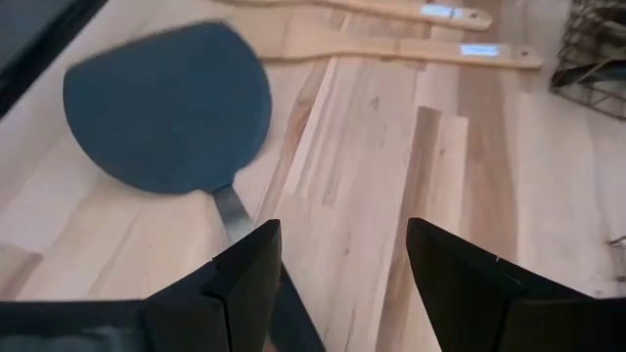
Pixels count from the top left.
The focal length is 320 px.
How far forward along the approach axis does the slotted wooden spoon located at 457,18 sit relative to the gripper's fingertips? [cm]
I'd say 26.2 centimeters.
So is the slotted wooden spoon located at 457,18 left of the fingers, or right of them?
Right.
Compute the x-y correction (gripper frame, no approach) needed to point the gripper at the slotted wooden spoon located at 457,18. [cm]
Shift 12.9 centimeters to the right and 9.4 centimeters up.
